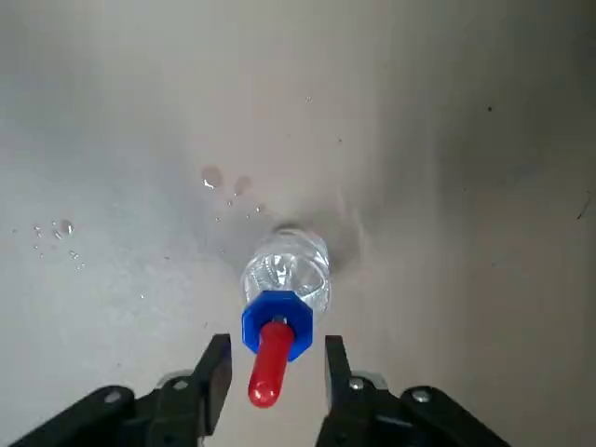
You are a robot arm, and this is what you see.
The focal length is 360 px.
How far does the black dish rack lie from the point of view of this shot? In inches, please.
Black dish rack not visible
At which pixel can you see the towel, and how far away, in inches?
No towel in this image
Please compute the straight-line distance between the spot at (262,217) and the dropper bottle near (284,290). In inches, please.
Around 4 inches
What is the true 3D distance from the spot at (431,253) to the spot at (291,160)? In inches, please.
Around 5 inches
